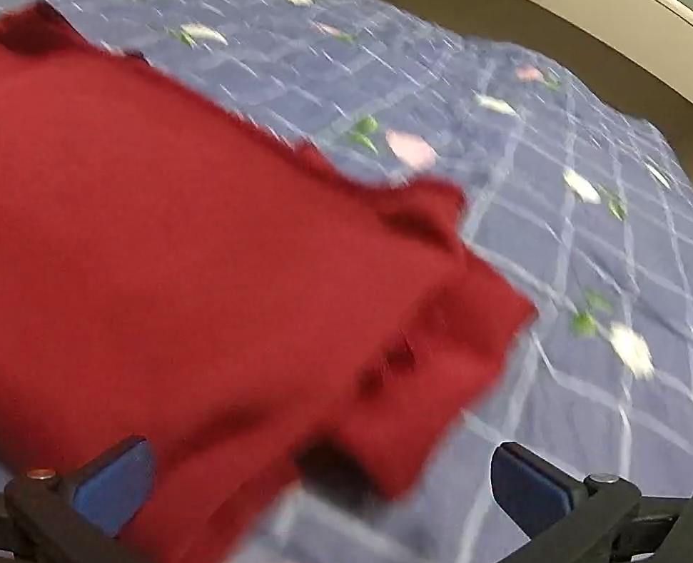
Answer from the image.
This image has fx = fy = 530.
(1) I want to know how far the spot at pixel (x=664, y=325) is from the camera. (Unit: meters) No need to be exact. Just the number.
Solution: 0.35
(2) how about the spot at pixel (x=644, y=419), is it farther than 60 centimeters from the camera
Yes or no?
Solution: No.
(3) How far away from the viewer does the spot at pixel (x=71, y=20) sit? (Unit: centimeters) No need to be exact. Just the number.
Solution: 43
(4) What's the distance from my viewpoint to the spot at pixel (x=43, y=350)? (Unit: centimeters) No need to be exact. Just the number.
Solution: 15
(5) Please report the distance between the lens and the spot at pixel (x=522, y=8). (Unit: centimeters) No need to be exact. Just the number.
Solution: 149
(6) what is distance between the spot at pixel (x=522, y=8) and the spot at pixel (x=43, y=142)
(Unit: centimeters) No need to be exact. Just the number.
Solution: 166
